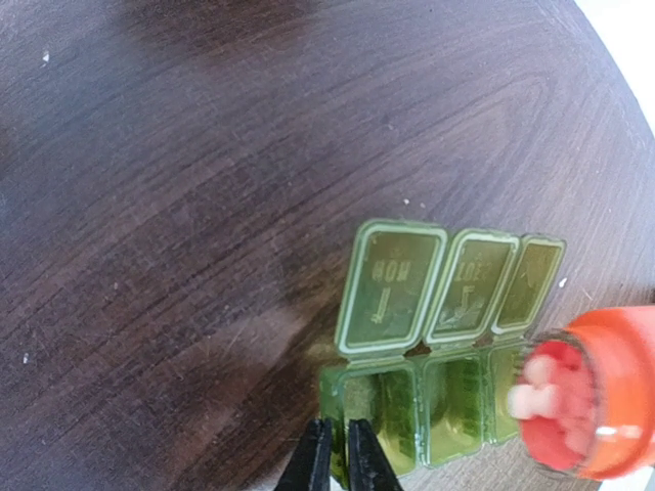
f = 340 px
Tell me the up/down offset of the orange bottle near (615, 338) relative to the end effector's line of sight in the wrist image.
39 mm up.
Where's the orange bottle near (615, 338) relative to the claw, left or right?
Right.
